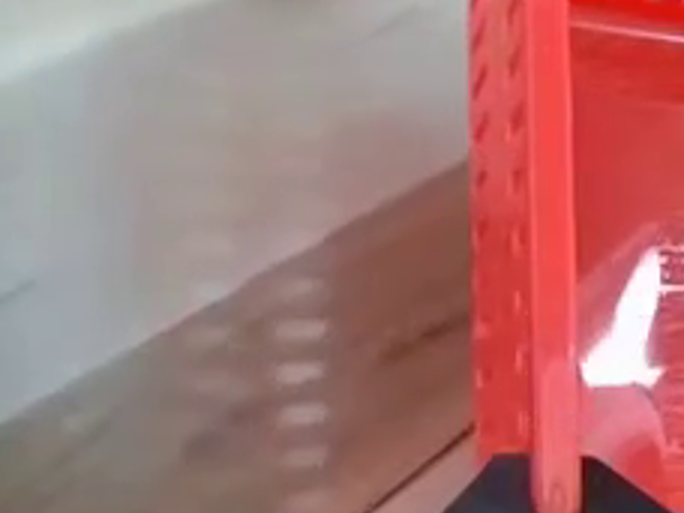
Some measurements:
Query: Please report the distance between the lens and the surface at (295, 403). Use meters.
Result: 0.165 meters.
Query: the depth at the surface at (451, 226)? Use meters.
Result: 0.182 meters.
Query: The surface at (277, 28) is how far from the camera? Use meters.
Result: 0.177 meters.
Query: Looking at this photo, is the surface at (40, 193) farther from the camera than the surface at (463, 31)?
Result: Nope.
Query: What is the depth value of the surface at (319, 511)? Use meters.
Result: 0.163 meters.
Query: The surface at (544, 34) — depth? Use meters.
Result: 0.109 meters.
